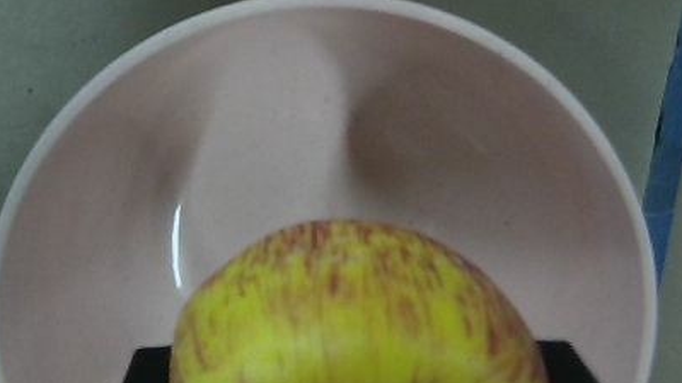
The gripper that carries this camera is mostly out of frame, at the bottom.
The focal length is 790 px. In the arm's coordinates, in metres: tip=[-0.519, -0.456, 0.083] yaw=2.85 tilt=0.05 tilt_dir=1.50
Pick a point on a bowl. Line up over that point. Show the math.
Bowl: at (273, 111)
Going straight down, the gripper lands at: (348, 378)
Gap right in the image ≈ -0.015 m
Gap up in the image ≈ 0.040 m
Image right, in the arm's axes = (cos(yaw), sin(yaw)) = (cos(2.85), sin(2.85)) = (-0.958, 0.287)
Image up, in the arm's axes = (-sin(yaw), cos(yaw)) = (-0.287, -0.958)
Move = gap right × image right + gap up × image up = -0.015 × (-0.958, 0.287) + 0.040 × (-0.287, -0.958) = (0.003, -0.043) m
New position = tip + move = (-0.519, -0.456) + (0.003, -0.043) = (-0.516, -0.499) m
Distance to move = √(0.003² + (-0.043)²) = 0.043 m
Lined up before the move (within 0.02 m)? 0.043 ≥ 0.02, so no
